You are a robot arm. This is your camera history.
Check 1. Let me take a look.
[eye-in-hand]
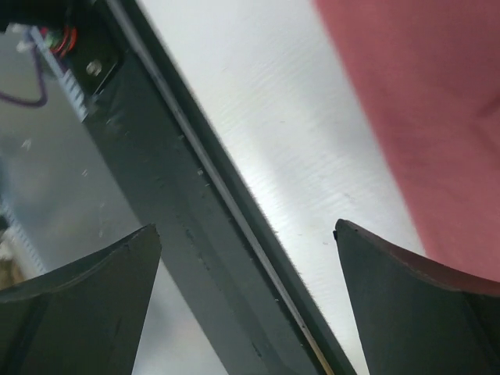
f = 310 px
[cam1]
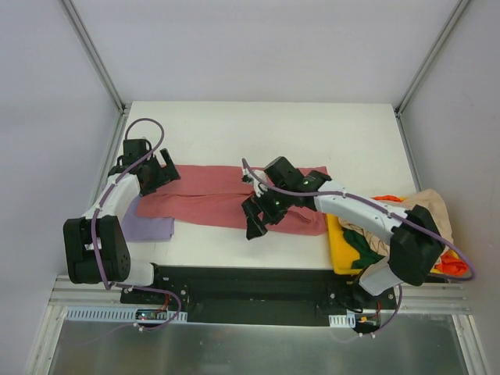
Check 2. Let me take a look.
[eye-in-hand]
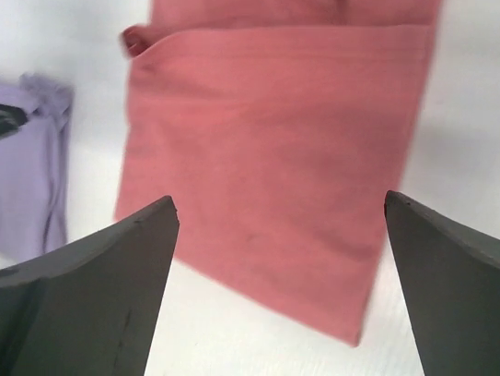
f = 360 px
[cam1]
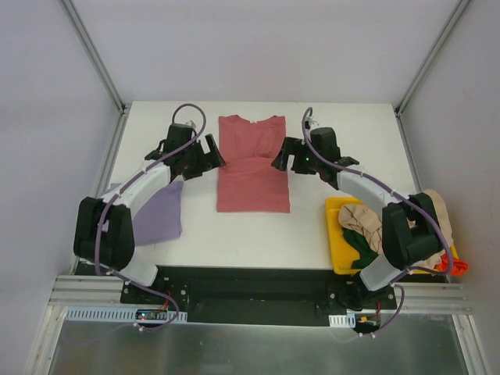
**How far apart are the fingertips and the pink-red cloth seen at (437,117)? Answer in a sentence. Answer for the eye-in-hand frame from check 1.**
It measures 14.2 cm.

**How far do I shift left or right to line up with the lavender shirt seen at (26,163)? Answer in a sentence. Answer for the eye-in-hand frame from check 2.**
It comes to 30.2 cm left.

